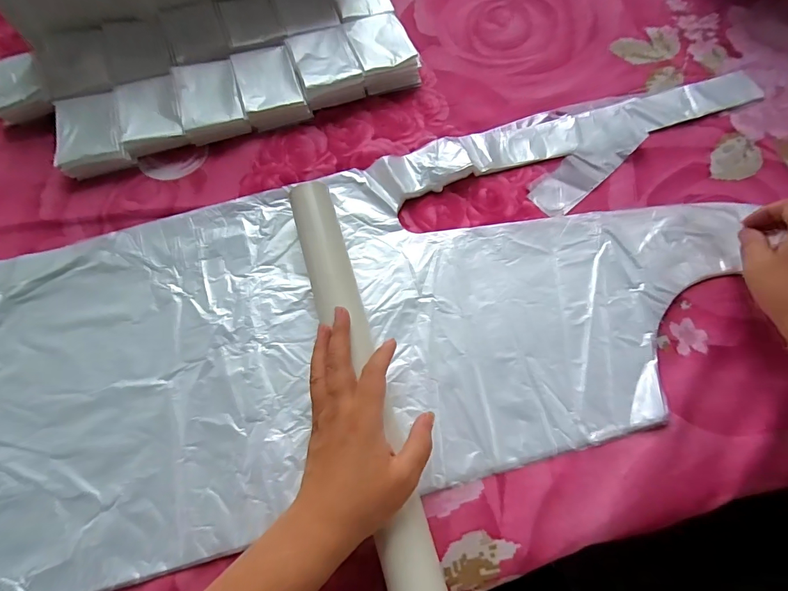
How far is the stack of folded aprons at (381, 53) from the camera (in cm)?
46.1
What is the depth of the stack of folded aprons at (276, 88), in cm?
43.7
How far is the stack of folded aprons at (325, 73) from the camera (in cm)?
44.7
